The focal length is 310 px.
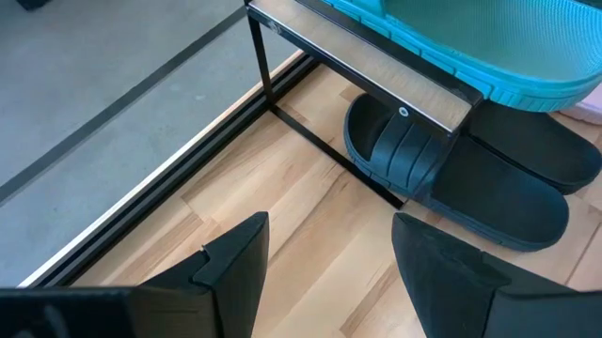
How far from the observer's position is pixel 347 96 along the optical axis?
1.395ft

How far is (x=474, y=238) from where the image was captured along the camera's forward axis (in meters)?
0.320

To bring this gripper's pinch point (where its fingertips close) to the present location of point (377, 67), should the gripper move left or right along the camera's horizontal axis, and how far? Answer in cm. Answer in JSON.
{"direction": "right", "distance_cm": 4.8}

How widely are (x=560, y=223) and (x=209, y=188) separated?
375 mm

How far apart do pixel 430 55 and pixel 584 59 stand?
11.4 centimetres

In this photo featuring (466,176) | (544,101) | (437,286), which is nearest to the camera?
(437,286)

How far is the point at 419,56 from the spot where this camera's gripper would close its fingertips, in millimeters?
189

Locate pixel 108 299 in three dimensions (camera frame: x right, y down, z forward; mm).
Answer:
(-22, 14, 34)

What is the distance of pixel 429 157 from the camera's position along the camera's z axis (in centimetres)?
31.4

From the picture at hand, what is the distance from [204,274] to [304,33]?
0.787 ft

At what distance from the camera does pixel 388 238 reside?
0.330 meters

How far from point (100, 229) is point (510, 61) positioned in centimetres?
42.4

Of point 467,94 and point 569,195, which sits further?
point 569,195

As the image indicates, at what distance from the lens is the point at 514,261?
306mm

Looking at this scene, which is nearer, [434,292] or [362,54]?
[434,292]

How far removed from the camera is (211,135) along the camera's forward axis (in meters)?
0.390

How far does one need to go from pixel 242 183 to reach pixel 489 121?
0.298 m

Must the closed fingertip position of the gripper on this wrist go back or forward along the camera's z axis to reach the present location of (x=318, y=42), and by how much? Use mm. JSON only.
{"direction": "forward", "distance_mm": 142}

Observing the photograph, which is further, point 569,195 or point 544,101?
point 569,195

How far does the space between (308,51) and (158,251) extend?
0.885 feet

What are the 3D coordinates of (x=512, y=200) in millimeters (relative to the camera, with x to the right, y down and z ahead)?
(214, 29, 309)

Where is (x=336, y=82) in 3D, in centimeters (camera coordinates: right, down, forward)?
(4.7, -12.9, 43.6)

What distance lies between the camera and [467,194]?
0.315 meters

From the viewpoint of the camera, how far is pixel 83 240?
0.334 m

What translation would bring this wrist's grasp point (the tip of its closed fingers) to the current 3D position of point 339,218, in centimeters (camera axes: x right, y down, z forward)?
(3.0, 3.3, 23.2)

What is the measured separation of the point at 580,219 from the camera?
32.1 cm

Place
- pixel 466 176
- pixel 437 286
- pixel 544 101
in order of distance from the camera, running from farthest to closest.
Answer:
pixel 466 176 → pixel 544 101 → pixel 437 286
